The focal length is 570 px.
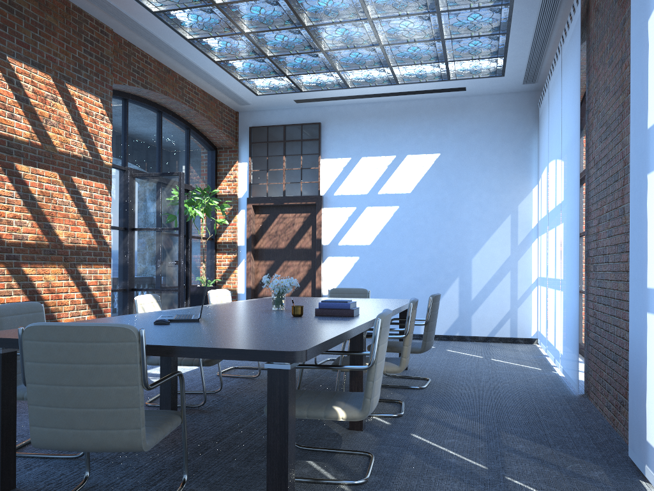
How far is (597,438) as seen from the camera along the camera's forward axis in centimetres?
391

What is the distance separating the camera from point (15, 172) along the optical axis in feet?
17.5

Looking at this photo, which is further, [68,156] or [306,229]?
[306,229]

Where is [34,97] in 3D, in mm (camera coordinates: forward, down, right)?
(5567, -1677, -2880)

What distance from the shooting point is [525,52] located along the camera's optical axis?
736 centimetres

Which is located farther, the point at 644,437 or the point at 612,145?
the point at 612,145

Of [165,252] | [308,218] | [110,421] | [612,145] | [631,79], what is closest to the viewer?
[110,421]

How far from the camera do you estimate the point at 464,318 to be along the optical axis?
9.23 metres

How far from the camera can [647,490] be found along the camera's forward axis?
2998mm

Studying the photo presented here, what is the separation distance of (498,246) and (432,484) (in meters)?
6.60

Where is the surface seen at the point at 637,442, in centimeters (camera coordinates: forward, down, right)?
(327, 100, 179)

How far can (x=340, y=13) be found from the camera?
6314 mm

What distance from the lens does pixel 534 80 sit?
8.41m

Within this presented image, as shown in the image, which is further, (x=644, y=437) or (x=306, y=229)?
(x=306, y=229)

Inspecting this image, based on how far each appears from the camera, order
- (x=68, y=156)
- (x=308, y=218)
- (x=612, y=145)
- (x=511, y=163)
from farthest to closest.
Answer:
(x=308, y=218)
(x=511, y=163)
(x=68, y=156)
(x=612, y=145)

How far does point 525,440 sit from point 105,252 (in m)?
5.02

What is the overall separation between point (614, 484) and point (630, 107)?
239 centimetres

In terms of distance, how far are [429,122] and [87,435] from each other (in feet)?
26.6

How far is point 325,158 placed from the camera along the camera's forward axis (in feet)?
32.3

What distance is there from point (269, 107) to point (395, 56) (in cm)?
308

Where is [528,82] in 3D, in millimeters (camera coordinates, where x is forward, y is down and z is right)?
(8494, -2788, 3024)

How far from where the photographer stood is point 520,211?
901 centimetres

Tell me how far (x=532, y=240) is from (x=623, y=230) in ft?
17.0
